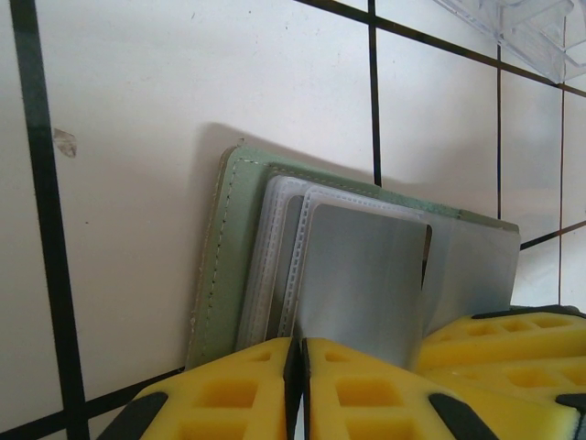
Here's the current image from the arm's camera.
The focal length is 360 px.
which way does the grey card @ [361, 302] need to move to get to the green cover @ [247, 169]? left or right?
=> left
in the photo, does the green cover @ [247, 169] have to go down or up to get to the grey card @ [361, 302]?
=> down
